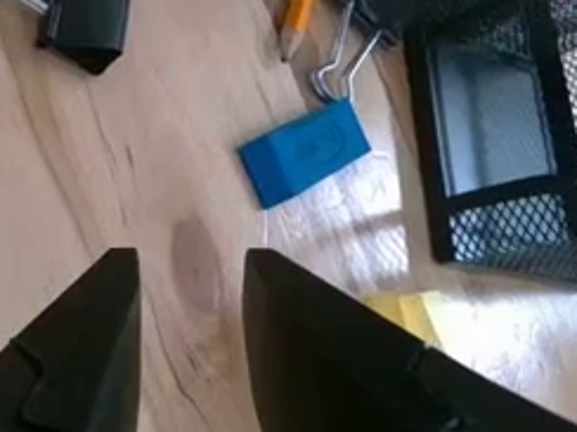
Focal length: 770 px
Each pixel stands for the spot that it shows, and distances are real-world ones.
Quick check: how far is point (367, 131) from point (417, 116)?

Close to 3.0cm.

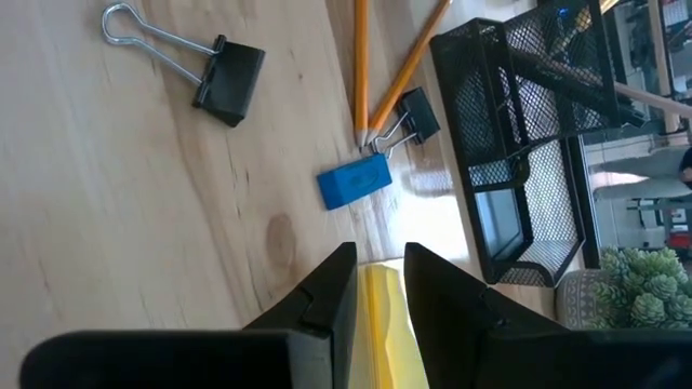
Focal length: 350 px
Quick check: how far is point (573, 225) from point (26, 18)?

Close to 44.9cm.

